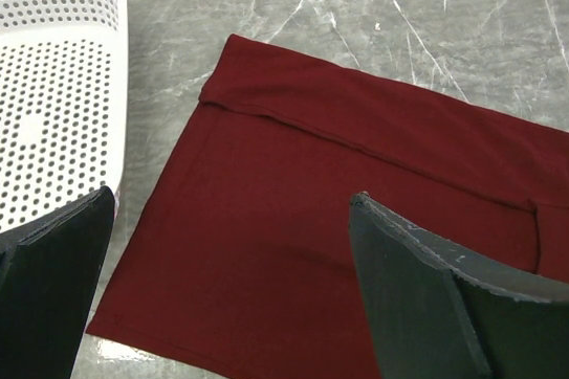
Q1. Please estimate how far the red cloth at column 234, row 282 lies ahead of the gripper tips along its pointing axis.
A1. 0.062 m

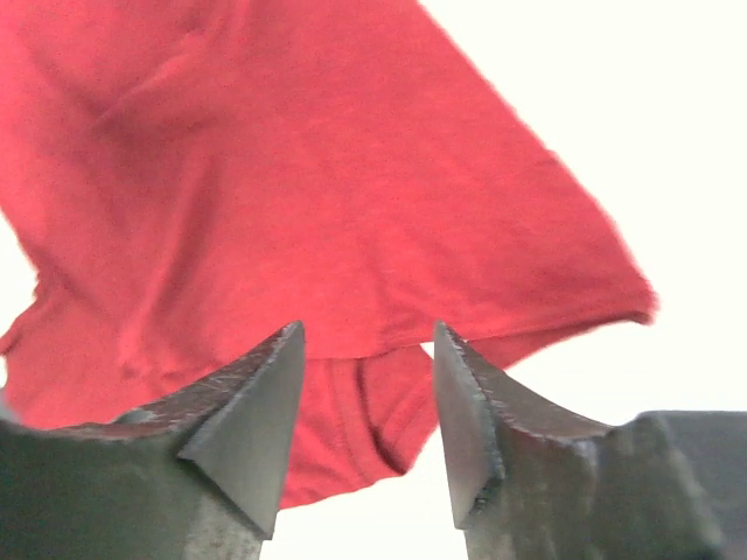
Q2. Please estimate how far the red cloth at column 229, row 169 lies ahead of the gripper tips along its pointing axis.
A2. 0.151 m

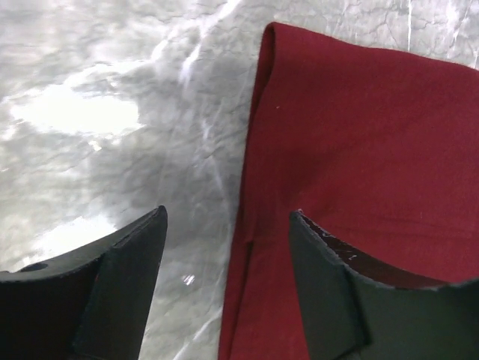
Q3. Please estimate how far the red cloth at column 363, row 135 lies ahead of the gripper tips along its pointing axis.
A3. 0.051 m

